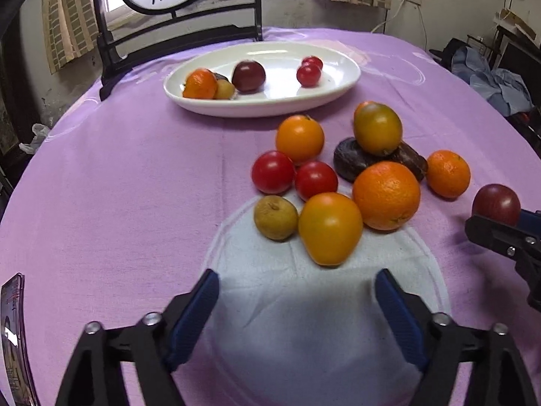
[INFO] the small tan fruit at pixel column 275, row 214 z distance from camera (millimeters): 130
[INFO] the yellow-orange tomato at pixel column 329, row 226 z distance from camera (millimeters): 119
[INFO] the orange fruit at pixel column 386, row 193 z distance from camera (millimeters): 126
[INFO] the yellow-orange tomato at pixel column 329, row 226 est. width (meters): 0.035
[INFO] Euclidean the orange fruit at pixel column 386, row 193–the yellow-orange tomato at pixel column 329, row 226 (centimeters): 4.0
